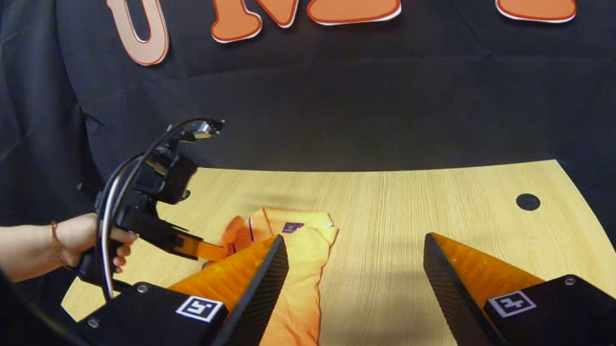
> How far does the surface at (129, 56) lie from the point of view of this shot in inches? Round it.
21 in
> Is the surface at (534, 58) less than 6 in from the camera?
nope
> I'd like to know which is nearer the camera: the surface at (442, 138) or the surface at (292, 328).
the surface at (292, 328)
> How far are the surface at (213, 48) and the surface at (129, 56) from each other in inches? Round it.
11 in
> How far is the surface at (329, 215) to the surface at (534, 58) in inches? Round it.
20 in
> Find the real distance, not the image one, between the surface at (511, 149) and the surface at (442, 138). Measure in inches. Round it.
7 in
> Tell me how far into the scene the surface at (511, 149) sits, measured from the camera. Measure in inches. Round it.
18 in
